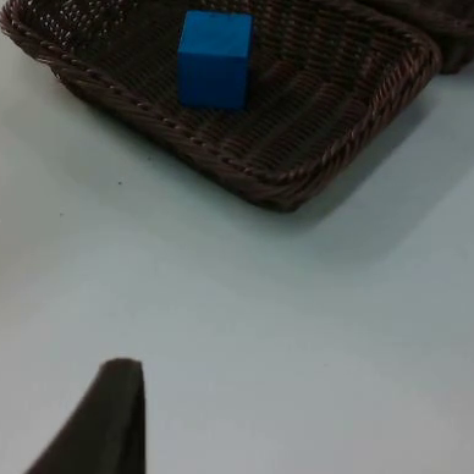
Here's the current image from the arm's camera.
The real-world width of the blue cube is close to 1.9 in.
The camera is separated from the blue cube by 20.6 in.
